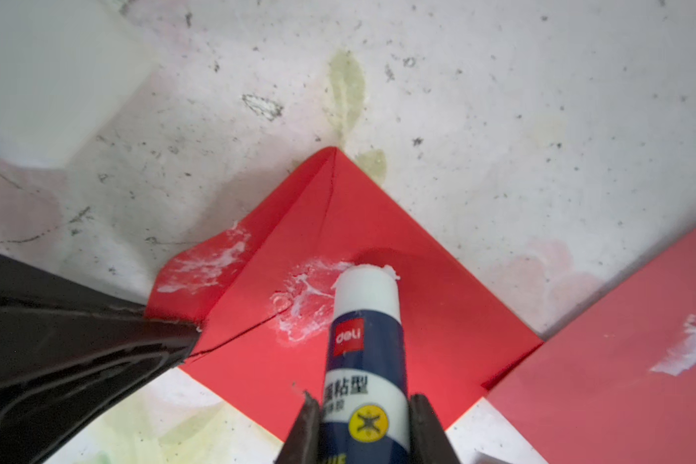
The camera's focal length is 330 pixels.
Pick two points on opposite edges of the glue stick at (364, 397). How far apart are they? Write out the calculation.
Real size ≈ 2.2 cm
Endpoints: (323, 397), (406, 397)
Apparent size = 406 − 323 = 83 px
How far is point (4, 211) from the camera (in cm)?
13.3
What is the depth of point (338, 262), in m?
0.132
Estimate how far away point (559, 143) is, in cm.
12.0
